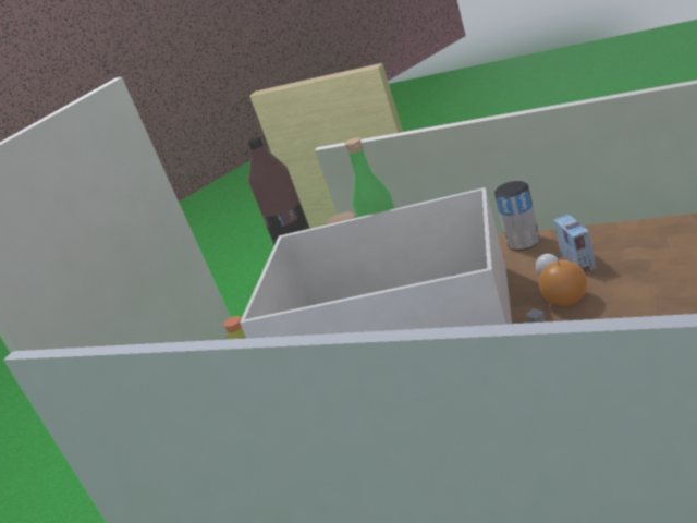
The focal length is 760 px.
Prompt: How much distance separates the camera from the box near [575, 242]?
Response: approx. 4 ft

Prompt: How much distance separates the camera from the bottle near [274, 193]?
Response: approx. 5 ft

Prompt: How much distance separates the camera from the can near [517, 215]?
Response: approx. 5 ft

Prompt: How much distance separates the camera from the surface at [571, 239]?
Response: approx. 4 ft

